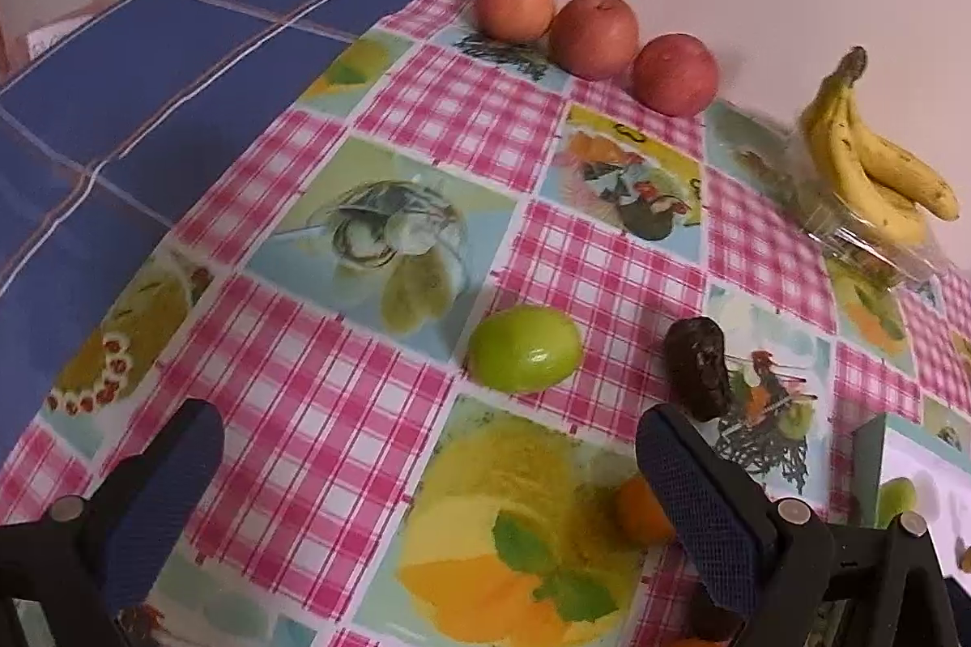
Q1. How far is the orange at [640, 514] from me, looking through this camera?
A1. 17.1 centimeters

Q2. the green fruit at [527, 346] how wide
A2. 4.9 centimeters

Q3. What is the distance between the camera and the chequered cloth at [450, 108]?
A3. 32.4 centimeters

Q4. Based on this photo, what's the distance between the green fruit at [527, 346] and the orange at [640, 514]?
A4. 8.8 centimeters

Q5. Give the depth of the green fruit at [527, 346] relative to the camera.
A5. 19.9 centimeters

